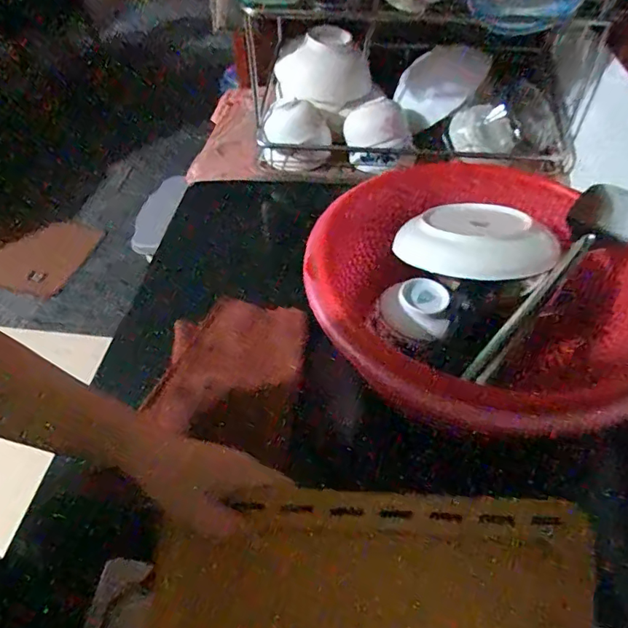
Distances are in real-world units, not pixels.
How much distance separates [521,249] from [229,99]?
2.414 ft

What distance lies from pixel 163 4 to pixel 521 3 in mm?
628

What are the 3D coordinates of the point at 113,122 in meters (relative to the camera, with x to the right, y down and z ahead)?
(-0.423, -0.405, 1.027)

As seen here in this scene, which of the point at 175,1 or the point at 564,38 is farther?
the point at 175,1

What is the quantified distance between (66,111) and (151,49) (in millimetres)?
220

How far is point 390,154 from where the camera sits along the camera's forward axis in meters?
0.810

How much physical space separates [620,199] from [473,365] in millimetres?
278

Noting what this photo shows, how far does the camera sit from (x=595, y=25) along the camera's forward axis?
2.176 ft

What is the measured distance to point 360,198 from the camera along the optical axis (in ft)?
1.954

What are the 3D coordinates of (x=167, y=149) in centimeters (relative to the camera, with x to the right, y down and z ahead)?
(-31.8, -35.7, 106.2)

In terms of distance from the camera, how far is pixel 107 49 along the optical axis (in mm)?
945

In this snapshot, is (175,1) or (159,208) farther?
(159,208)

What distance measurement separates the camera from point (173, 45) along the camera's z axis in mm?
960

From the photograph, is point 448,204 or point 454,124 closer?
point 448,204

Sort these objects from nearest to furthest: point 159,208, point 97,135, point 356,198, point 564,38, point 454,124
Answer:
point 356,198, point 564,38, point 454,124, point 97,135, point 159,208

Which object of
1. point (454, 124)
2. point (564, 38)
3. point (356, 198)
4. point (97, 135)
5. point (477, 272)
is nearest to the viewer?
point (477, 272)

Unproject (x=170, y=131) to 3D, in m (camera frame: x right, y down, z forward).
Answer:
(-0.304, -0.389, 1.042)

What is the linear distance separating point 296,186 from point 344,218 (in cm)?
32.0

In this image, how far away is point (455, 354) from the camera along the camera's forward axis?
52.0 cm

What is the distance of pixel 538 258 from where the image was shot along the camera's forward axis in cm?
52.2

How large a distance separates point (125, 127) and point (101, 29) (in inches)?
7.31

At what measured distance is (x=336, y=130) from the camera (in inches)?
34.29

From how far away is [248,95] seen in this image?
3.329 feet
